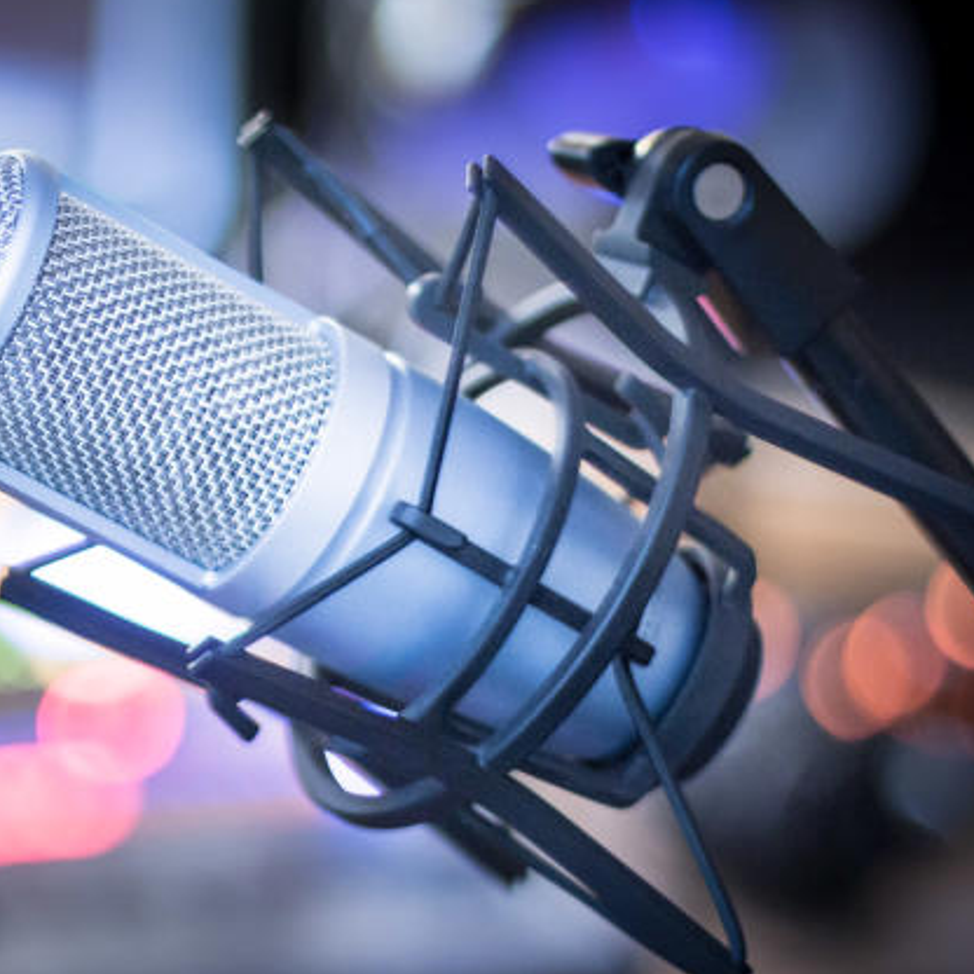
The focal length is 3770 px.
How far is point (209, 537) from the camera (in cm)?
64.6
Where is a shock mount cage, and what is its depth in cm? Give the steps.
Location: (602, 642)
Opposite edges: (497, 874), (595, 143)
Size in the image = sqrt((595 - 497)^2 + (874 - 143)^2) = 738 px
Physical size ≈ 12.4 cm
Depth = focal length * physical size / size in the image = 3770 * 12.4 / 738 = 63.3 cm
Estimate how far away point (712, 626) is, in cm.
65.7
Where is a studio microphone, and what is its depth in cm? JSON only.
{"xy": [239, 448], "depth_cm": 64.6}
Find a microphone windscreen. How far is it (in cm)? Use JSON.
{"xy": [94, 359], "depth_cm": 64.2}
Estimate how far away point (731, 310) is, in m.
0.655
